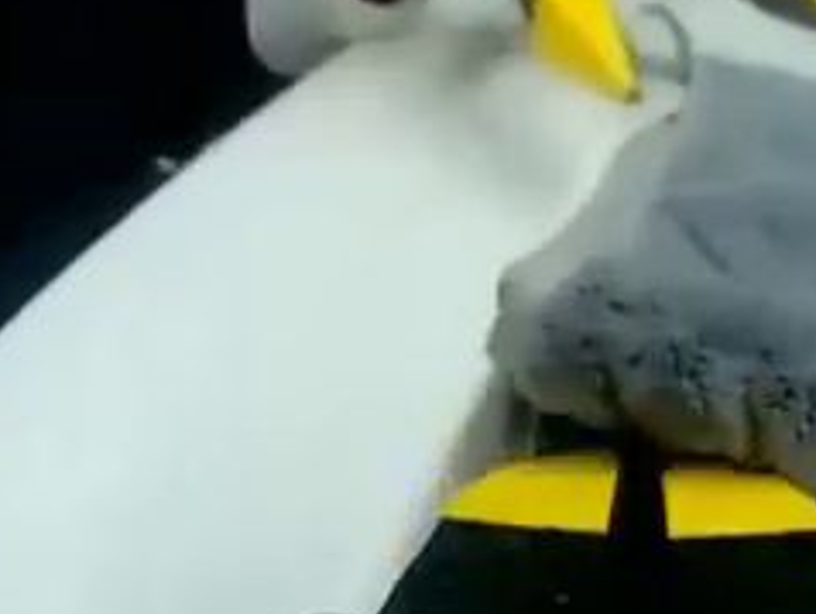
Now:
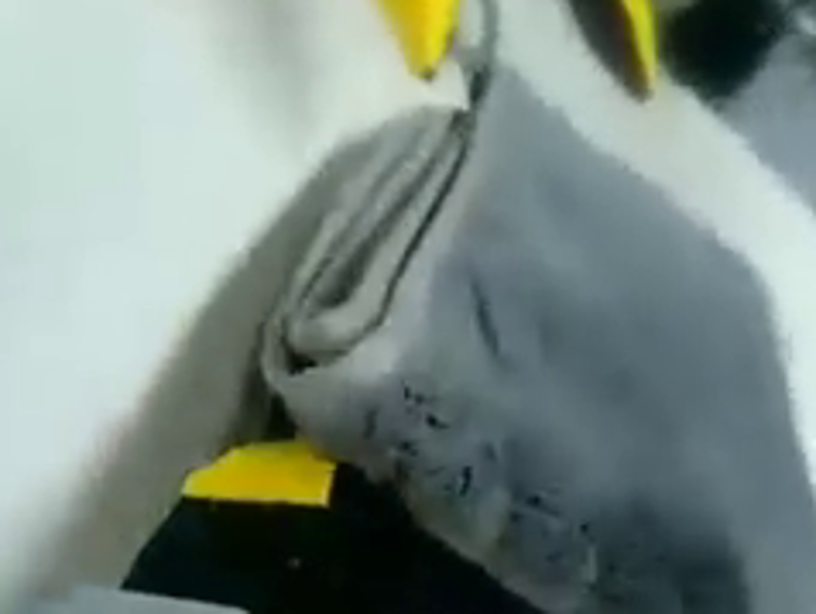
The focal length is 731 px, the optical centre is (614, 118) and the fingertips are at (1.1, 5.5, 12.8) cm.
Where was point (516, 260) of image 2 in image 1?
[737, 191]
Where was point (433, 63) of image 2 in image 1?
[633, 87]
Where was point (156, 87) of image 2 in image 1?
[399, 232]
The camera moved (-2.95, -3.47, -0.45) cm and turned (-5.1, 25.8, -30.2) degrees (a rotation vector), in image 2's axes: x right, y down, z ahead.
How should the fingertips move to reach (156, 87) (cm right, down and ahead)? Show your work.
Same point in image 1: (399, 232)
Lens distortion: too large to triangulate
Depth ≈ 17.0 cm
Right of the camera ≈ -12.4 cm
Down from the camera ≈ -0.8 cm
From the fingertips = (right, down, depth) - fingertips = (-12.4, -0.8, 17.0) - (1.1, 5.5, 12.8) = (-13.5, -6.3, 4.2) cm
If I closed now, would that point be between the fingertips? no
